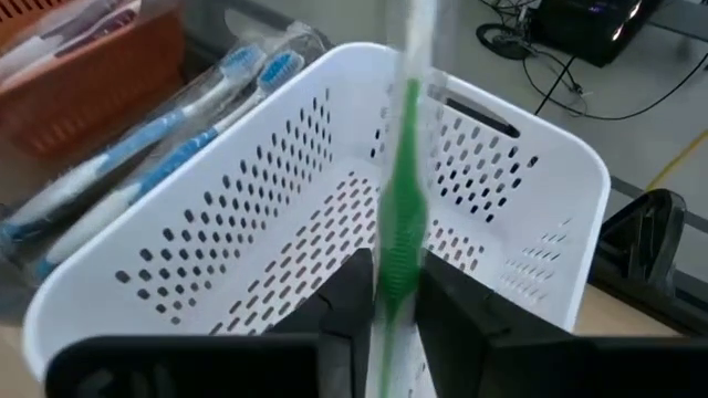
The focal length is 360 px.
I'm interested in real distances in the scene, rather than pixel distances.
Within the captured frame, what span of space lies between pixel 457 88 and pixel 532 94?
5.789 feet

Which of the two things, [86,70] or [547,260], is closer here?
[547,260]

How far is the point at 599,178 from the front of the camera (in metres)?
0.158

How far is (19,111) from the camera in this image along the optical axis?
7.85 inches

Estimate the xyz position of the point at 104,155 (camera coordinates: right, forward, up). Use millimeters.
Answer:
(-148, 209, 27)

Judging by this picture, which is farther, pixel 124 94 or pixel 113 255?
pixel 124 94

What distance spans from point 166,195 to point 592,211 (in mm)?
176

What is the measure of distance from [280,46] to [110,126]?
0.463 ft

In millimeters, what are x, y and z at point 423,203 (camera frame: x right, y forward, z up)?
(16, 85, -1)

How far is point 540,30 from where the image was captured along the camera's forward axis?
6.428 ft

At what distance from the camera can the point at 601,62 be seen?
187.1cm

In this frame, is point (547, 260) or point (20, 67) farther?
point (20, 67)

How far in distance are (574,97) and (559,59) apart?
12.55 inches

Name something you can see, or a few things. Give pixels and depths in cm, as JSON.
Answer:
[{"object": "green toothbrush", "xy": [401, 221], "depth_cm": 8.4}]

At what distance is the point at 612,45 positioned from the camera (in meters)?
1.821

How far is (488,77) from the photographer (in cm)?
173.5

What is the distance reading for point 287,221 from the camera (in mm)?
222

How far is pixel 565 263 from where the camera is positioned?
5.90 inches
